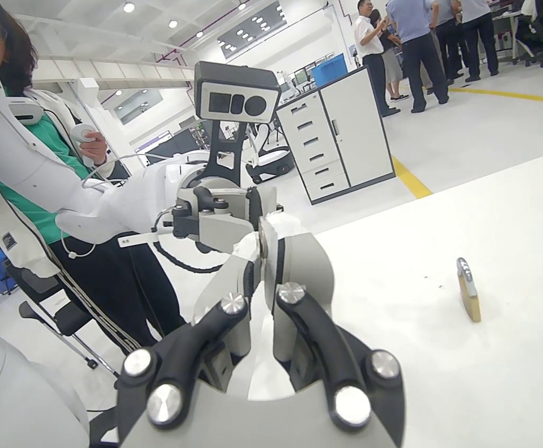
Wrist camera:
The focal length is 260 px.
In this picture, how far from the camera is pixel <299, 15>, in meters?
5.52 meters
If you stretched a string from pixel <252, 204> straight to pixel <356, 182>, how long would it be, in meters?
2.20 meters
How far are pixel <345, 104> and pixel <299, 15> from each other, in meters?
5.13 meters
